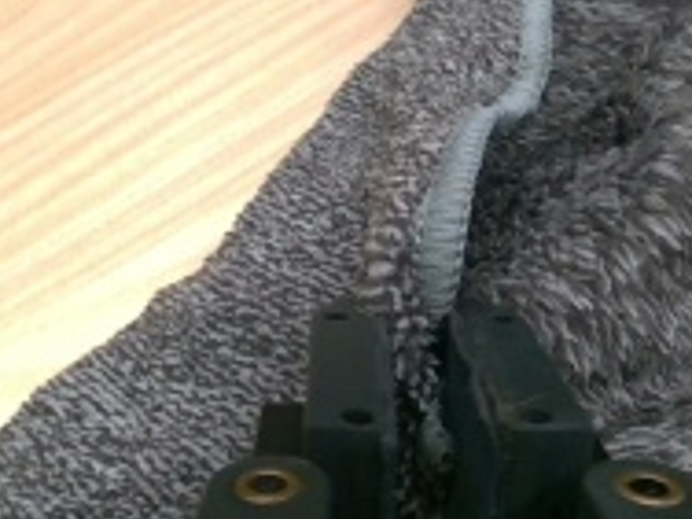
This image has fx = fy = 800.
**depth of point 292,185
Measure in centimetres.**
Its depth is about 17.0 cm.

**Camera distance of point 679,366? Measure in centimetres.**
Close to 15.4 cm.

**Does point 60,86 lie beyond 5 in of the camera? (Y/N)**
Y

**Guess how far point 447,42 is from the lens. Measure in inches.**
I'd say 6.6 in.

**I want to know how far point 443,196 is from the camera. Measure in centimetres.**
I'd estimate 12.2 cm.

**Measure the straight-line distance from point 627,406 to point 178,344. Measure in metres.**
Around 0.083 m, point to point.

